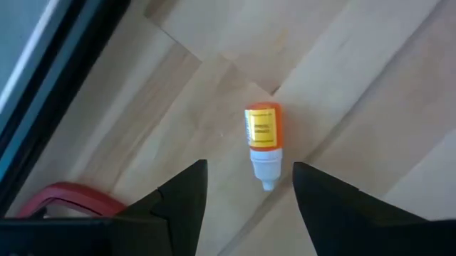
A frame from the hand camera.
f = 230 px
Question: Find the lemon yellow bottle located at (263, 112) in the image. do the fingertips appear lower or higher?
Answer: lower

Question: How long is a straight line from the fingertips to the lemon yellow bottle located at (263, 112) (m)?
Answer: around 0.030 metres

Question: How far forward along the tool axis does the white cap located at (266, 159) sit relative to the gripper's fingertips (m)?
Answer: around 0.015 metres

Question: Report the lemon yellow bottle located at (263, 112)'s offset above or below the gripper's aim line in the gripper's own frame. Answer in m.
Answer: up 0.023 metres

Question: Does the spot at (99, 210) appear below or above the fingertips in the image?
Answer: below

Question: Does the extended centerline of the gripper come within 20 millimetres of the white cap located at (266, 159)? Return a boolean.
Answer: true

